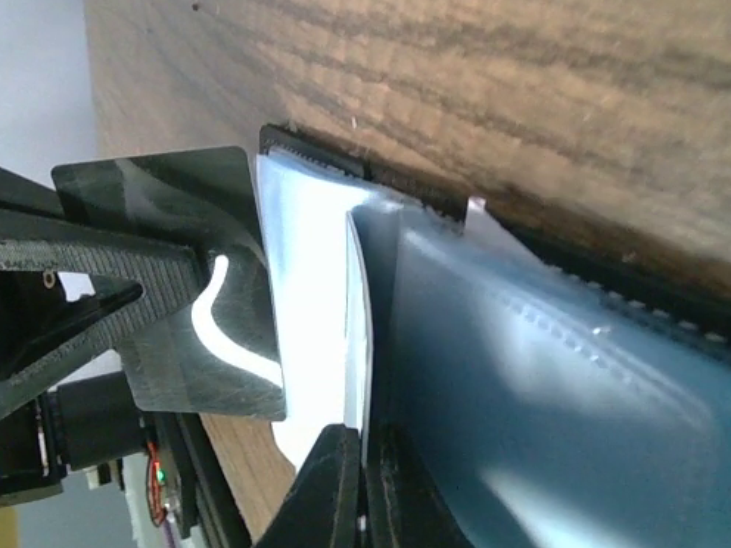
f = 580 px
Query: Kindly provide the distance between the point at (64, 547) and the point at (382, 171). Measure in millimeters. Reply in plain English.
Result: Just about 3630 mm.
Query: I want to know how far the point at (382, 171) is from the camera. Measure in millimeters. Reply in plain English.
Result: Around 117 mm.
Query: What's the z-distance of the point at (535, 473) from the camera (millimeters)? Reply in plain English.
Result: I'd say 77 mm.
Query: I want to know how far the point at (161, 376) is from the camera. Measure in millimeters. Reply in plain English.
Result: Estimated at 178 mm.
